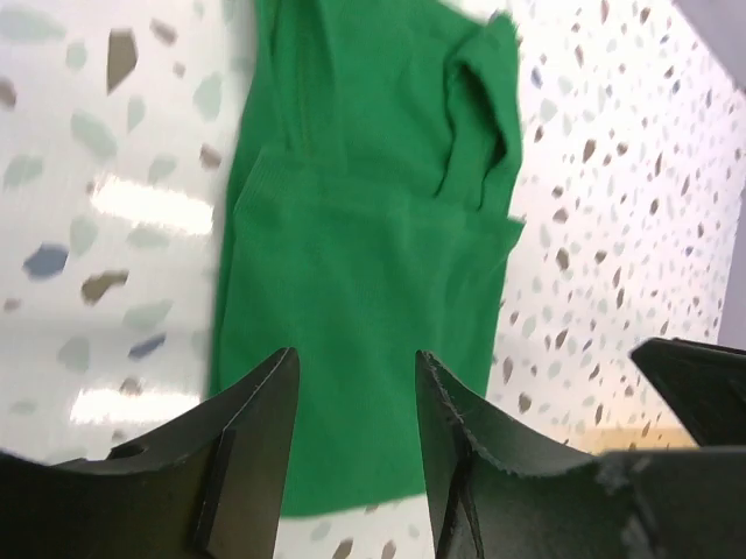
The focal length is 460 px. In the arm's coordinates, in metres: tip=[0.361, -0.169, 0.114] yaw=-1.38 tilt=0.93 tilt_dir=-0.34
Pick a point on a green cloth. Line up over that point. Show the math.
Green cloth: pixel (371, 235)
Spot straight below the gripper: (250, 317)
Error right in the picture ≈ 0.069 m
Error up in the picture ≈ 0.042 m
Picture right, in the arm's axes = (cos(yaw), sin(yaw)) = (cos(-1.38), sin(-1.38)) = (0.190, -0.982)
Picture up, in the arm's axes = (-sin(yaw), cos(yaw)) = (0.982, 0.190)
Move = error right × picture right + error up × picture up = 0.069 × (0.190, -0.982) + 0.042 × (0.982, 0.190) = (0.054, -0.060) m
Goal = tip + move = (0.361, -0.169) + (0.054, -0.060) = (0.415, -0.229) m
Length of the move = √(0.054² + (-0.060)²) = 0.081 m
Lined up before the move (within 0.02 m)? 0.081 ≥ 0.02, so no
